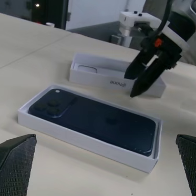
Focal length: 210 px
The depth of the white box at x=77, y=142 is 24 cm.
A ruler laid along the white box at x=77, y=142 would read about 17 cm.
